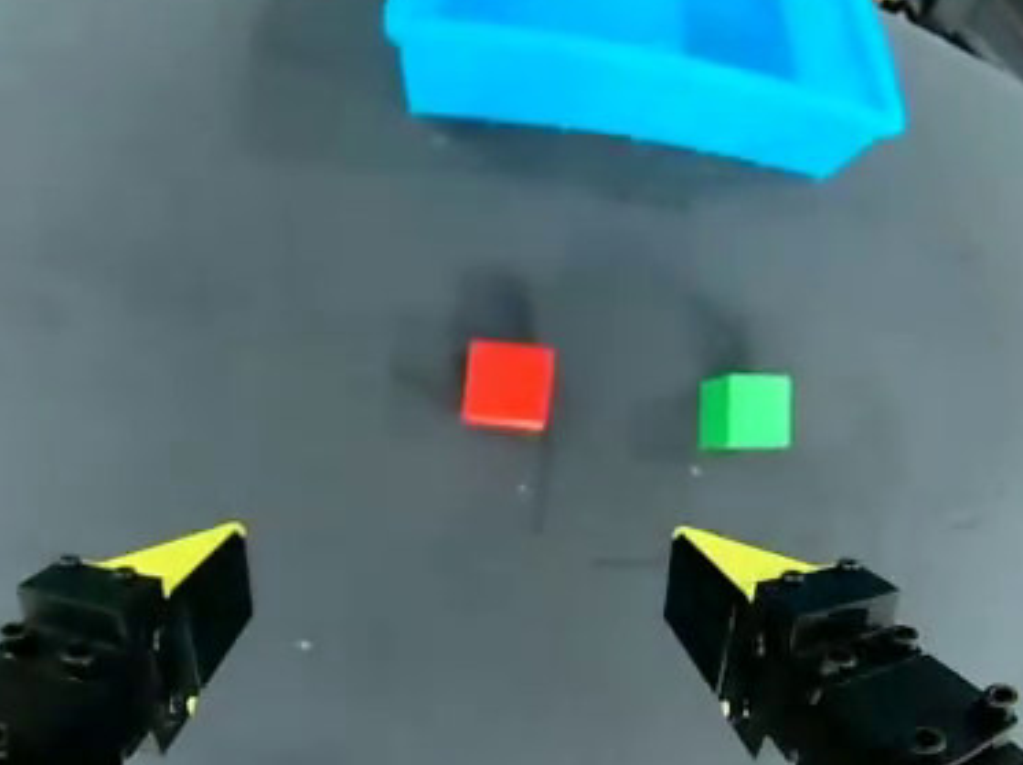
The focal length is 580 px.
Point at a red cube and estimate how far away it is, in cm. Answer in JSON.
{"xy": [508, 377], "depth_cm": 21.1}
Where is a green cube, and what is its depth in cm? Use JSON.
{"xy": [747, 407], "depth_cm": 21.1}
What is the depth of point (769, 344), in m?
0.24
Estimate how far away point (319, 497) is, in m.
0.23
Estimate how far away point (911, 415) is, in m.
0.24
